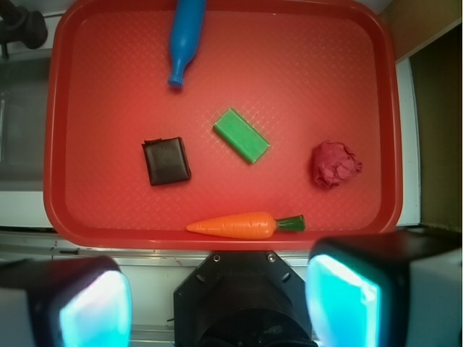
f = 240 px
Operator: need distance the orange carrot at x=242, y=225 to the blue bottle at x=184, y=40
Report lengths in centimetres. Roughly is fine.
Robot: Somewhere around 21 cm.
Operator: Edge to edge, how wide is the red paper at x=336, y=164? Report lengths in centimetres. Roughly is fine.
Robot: Close to 5 cm.
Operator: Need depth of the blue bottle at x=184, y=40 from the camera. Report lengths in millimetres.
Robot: About 248 mm from the camera.
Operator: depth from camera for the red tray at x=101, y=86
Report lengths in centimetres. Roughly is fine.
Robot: Around 27 cm.
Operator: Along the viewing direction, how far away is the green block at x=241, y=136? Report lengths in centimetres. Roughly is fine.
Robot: 26 cm from the camera.
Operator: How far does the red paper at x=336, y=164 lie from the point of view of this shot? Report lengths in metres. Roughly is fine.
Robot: Close to 0.23 m.
